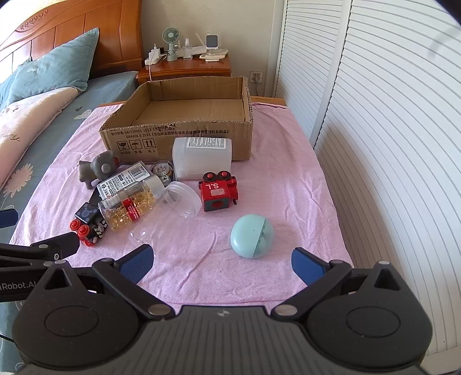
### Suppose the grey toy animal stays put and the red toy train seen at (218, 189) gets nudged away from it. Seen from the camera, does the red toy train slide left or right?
right

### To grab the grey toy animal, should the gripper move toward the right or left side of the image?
left

